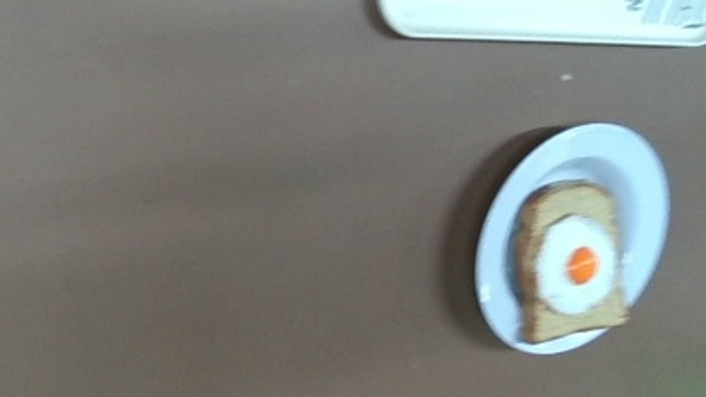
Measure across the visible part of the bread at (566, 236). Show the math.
Real size ≈ 13.9 cm
Opposite edges: (561, 183), (575, 332)
Apparent size = sqrt((575 - 561)^2 + (332 - 183)^2) = 150 px
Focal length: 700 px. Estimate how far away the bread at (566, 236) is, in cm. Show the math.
Depth = focal length * real size / apparent size = 700 * 13.9 / 150 = 64.9 cm
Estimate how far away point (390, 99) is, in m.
0.553
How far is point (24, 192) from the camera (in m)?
0.466
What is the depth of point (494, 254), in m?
0.604
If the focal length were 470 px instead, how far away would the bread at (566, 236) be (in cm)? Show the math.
Depth = focal length * real size / apparent size = 470 * 13.9 / 150 = 43.6 cm
